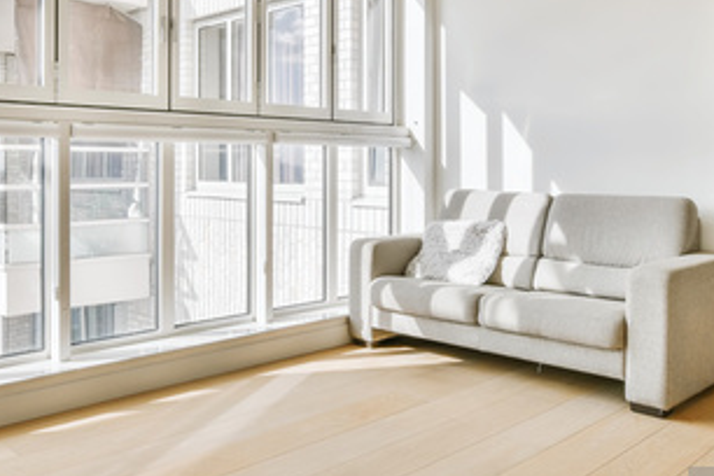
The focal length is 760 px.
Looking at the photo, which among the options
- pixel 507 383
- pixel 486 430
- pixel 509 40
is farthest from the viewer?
pixel 509 40

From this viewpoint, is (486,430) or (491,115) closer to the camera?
(486,430)

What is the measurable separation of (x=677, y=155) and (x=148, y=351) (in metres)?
2.89

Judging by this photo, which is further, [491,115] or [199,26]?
[491,115]

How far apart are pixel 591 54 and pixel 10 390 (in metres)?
3.46

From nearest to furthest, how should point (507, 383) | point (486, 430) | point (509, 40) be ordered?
point (486, 430)
point (507, 383)
point (509, 40)

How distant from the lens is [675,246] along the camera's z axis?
12.5ft

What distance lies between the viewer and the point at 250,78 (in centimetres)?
424

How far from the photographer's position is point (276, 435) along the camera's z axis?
9.95 ft

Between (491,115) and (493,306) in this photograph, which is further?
(491,115)

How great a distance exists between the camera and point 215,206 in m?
4.24

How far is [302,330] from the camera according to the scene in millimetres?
4308

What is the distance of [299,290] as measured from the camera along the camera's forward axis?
4.80 metres

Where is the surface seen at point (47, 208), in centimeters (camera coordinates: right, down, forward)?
(-144, -14, 343)

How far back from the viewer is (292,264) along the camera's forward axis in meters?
4.75

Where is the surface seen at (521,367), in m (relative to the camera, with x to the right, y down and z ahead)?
(0.86, 0.67, 4.09)

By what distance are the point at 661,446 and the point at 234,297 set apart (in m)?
2.35

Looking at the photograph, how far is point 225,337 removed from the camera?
13.0 feet

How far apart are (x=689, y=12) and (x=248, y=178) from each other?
8.27ft

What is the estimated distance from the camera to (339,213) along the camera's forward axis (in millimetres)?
5019

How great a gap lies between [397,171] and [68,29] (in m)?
2.56

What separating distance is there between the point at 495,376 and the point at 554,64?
1887 millimetres

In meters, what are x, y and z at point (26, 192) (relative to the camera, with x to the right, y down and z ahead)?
(-1.51, -0.21, 3.37)
